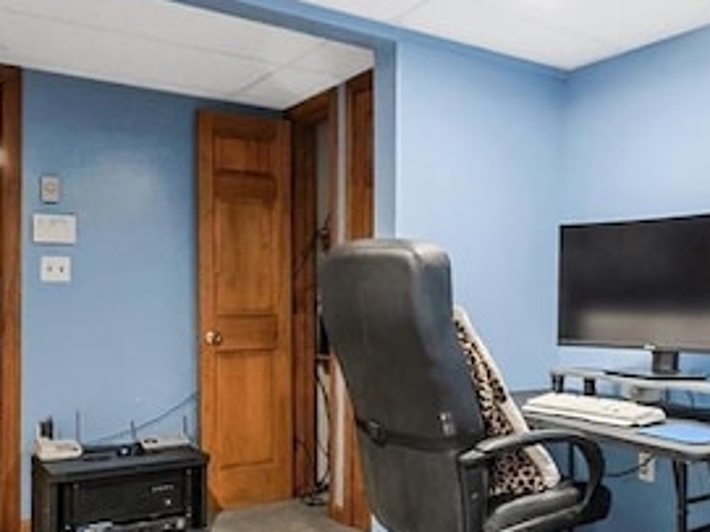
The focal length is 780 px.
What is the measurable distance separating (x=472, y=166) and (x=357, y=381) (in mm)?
1317

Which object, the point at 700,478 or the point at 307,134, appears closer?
the point at 700,478

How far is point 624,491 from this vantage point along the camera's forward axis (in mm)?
3203

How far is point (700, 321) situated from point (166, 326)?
2989 millimetres

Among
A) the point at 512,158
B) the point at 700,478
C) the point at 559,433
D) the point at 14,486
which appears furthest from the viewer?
the point at 14,486

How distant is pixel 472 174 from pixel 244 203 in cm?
176

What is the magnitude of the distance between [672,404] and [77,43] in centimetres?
301

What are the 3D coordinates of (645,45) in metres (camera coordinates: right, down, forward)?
(1.26, -0.96, 3.22)

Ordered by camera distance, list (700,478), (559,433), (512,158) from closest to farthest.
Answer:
(559,433) < (700,478) < (512,158)

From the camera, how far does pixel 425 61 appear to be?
10.8ft

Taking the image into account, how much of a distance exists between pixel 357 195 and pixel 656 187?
59.2 inches

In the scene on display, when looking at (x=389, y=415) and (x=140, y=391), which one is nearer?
(x=389, y=415)

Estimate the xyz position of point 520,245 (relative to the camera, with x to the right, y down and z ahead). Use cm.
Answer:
(76, -10, 349)

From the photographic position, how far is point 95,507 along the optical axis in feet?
12.8

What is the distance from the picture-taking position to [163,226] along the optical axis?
4612mm

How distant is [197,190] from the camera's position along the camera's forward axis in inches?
183

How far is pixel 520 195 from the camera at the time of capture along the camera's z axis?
3.50 m

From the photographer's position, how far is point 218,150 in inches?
183

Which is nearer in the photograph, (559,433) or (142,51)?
(559,433)

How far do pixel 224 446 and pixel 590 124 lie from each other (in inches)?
106

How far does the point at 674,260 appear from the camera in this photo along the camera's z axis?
8.87 ft

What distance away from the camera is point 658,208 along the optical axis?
10.3 ft

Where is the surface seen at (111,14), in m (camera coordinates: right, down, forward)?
(-0.93, -1.00, 3.39)
